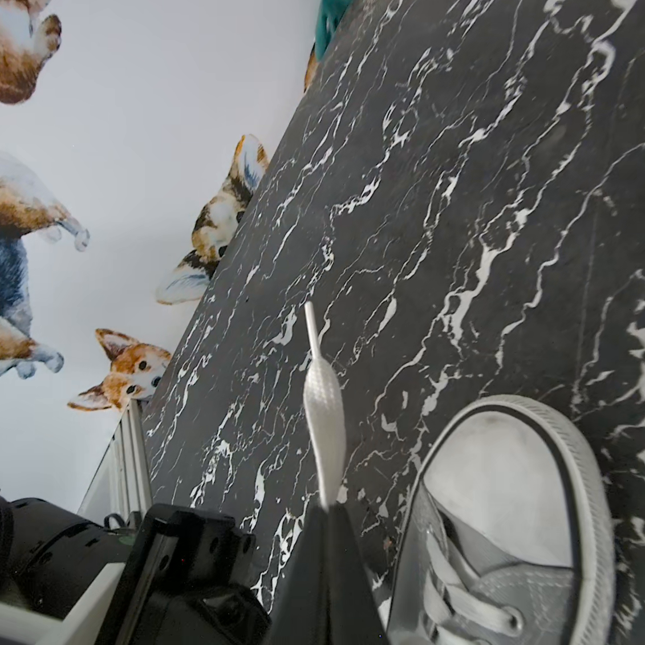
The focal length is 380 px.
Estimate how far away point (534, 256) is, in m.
0.229
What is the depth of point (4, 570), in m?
0.183
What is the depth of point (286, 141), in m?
0.540
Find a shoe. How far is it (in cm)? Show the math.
Pixel: (506, 553)
Edges: (405, 520), (610, 520)
Size in pixels = 610 - 405 = 205 px
True size ≈ 9.0 cm
Distance from the camera = focal length × true size / size in pixels = 380 × 9.0 / 205 = 16.7 cm
